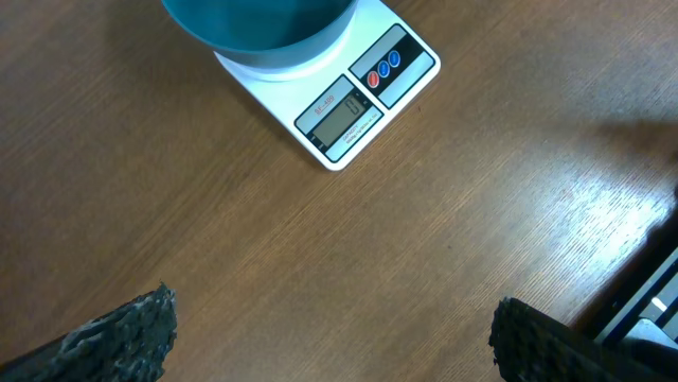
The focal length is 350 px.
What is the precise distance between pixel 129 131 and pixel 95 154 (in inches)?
1.64

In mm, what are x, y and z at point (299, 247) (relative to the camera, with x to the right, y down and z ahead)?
(-39, 54, 329)

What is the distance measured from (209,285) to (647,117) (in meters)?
0.46

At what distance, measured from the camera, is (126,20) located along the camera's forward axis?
0.37 m

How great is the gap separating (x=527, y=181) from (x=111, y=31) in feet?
1.50

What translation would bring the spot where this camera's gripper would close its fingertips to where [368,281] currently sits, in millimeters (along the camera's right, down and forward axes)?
(28, 51, 228)

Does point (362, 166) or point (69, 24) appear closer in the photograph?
point (362, 166)

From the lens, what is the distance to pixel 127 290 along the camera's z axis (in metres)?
0.33

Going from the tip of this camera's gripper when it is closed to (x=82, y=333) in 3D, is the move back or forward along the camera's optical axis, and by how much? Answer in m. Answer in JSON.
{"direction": "back", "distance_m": 0.027}

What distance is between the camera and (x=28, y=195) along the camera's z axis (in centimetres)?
34.6

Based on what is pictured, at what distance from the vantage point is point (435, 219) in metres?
0.33

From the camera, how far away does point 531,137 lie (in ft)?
1.10

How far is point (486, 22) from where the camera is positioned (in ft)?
1.16

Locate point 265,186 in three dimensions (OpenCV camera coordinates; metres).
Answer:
(-0.073, -0.005, 0.338)

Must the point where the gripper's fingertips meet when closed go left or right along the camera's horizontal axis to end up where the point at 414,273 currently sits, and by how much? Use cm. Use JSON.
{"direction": "right", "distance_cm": 7.1}

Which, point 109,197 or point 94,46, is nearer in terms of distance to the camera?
point 109,197

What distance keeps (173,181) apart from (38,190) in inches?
5.53

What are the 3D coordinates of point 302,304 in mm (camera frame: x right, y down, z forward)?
(-35, 105, 322)

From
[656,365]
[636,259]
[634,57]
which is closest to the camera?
[656,365]

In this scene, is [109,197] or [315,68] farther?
[109,197]

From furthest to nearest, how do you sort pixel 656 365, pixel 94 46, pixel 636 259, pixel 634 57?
pixel 94 46
pixel 634 57
pixel 636 259
pixel 656 365

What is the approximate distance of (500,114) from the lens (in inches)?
13.38

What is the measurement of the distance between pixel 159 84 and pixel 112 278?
200 mm

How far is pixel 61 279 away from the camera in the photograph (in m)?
0.33

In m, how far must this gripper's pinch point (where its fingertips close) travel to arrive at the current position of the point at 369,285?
0.23

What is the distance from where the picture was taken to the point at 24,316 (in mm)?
330

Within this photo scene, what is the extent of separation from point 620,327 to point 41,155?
1.879ft
